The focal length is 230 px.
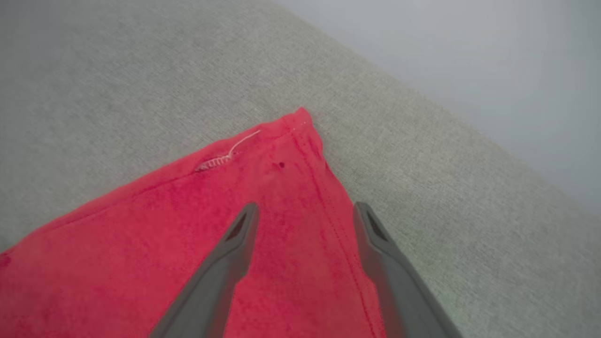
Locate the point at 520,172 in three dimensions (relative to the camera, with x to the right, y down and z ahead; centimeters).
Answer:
(17.3, 0.3, 17.7)

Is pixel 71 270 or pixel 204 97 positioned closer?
pixel 71 270

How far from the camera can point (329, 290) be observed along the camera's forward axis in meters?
0.146

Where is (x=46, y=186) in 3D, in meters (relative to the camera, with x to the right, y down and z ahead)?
(-0.179, 0.013, 0.155)

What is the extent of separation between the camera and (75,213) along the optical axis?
0.490 feet

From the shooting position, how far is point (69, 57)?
0.191m

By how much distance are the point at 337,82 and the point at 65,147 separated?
8.45 inches

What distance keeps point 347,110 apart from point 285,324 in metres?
0.158

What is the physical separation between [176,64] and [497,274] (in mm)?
294

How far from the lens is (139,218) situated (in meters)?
0.153

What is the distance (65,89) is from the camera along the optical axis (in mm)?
180

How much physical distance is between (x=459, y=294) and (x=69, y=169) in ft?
0.929

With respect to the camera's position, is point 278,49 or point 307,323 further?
point 278,49

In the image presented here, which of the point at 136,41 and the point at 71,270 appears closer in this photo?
the point at 71,270

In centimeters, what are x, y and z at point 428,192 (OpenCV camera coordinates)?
(9.6, 1.8, 17.3)

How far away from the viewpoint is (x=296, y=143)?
17.5 centimetres

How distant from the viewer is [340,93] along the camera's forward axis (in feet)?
0.634

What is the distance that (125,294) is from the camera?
0.443 ft

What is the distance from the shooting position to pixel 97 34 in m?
0.202

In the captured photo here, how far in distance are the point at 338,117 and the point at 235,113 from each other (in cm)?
8.2

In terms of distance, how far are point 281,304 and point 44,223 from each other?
0.167 meters
